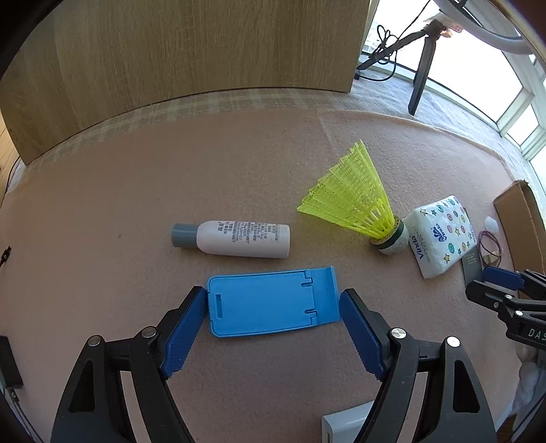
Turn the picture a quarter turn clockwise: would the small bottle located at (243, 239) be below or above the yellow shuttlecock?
Above.
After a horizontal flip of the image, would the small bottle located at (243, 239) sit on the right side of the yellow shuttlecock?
Yes.
